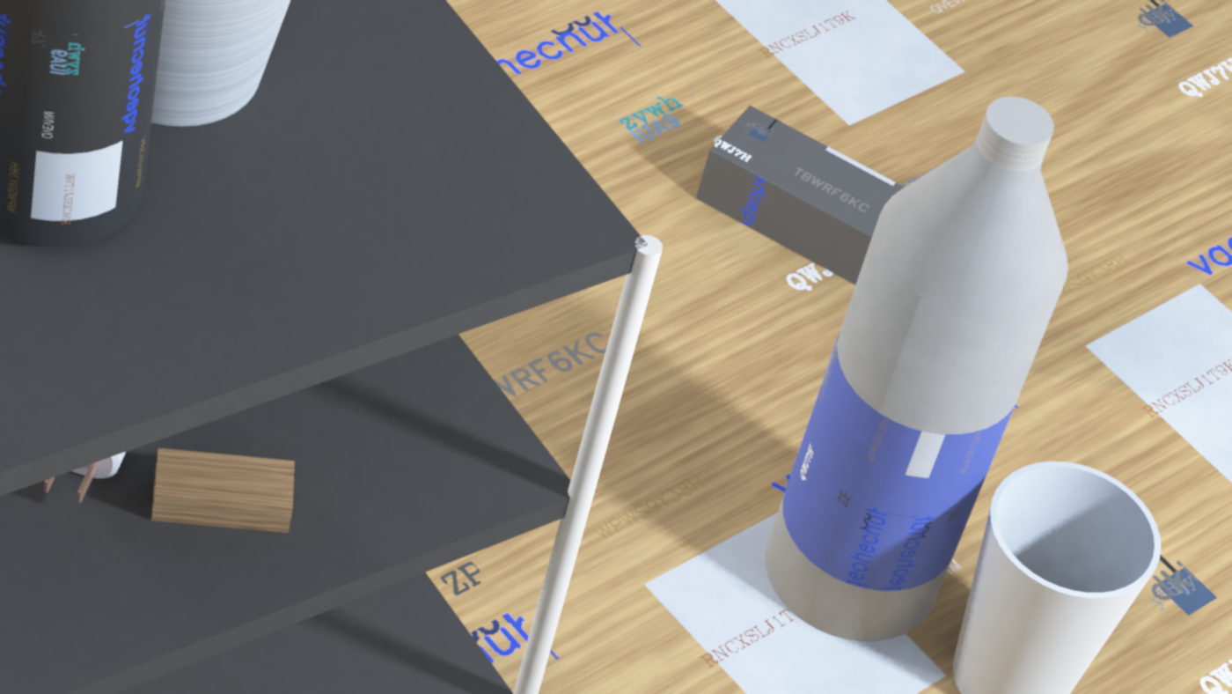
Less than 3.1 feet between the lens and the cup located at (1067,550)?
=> no
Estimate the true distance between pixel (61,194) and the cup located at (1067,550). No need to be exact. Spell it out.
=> two feet
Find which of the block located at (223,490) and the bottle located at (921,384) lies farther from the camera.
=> the bottle
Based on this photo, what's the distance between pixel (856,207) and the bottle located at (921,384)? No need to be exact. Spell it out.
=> one foot
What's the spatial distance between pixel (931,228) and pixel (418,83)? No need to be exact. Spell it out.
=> one foot
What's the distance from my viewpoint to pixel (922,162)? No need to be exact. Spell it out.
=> six feet
